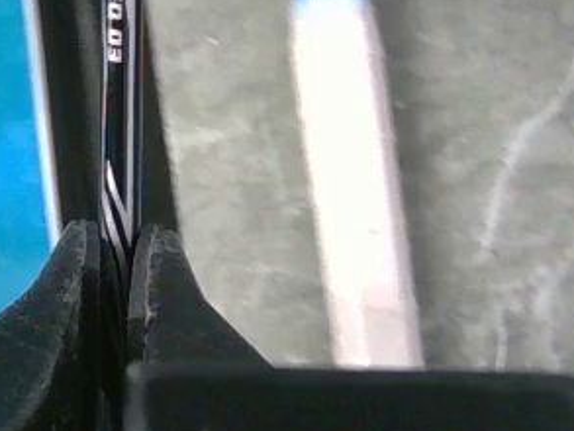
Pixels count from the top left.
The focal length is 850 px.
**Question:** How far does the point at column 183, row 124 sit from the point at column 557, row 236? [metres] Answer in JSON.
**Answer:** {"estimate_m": 0.122}

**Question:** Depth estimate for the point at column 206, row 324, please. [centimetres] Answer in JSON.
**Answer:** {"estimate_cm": 9.6}

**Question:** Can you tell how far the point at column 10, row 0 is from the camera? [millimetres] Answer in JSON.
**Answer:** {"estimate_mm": 261}

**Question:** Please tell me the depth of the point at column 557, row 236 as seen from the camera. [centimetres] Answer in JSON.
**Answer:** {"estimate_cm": 27.6}

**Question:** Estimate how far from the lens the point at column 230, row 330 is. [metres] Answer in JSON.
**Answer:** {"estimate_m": 0.096}

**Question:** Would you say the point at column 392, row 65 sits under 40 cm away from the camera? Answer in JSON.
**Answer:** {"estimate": true}

